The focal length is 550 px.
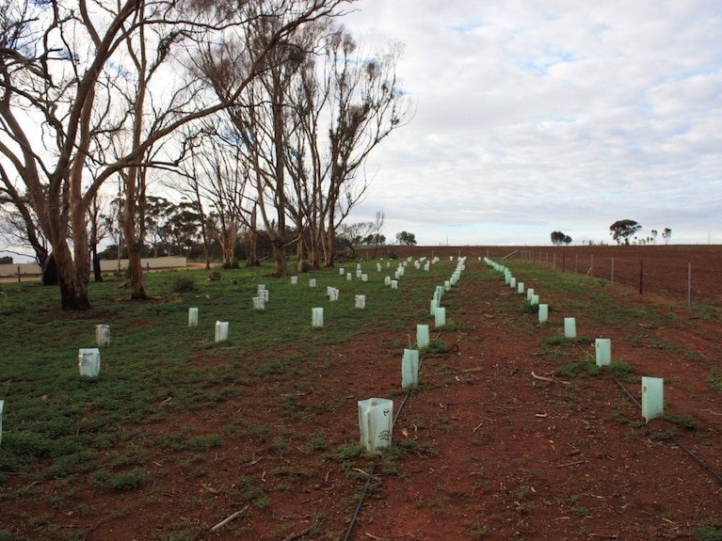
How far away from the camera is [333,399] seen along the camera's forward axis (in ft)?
20.3

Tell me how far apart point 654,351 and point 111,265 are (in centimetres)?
4621

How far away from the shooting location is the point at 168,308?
1426cm

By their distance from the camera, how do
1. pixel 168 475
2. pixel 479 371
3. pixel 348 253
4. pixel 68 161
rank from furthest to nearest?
pixel 348 253, pixel 68 161, pixel 479 371, pixel 168 475

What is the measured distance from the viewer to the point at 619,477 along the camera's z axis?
13.1ft

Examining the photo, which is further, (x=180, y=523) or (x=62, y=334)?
(x=62, y=334)

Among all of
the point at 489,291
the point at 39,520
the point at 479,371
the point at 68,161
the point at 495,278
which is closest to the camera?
the point at 39,520

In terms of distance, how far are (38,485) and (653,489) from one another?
14.3ft

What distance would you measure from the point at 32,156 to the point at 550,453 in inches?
515

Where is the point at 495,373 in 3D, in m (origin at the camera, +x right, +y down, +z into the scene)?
(1.73, 1.33, 7.09)

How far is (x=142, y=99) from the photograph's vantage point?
1581cm

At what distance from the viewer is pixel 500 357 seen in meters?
7.98

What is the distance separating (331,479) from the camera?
4.12 metres

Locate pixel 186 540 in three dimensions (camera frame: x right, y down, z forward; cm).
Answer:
(-103, 160, 328)

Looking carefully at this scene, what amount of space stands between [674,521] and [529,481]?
3.08 feet

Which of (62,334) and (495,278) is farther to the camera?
(495,278)

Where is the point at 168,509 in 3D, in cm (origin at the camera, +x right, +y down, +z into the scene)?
(-129, 160, 370)

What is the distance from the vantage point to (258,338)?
9.87 m

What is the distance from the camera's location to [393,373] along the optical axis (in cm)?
722

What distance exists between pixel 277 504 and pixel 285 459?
77cm

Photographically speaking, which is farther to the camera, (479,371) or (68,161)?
(68,161)

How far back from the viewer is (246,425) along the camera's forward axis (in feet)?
17.5

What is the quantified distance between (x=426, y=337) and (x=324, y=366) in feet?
5.80
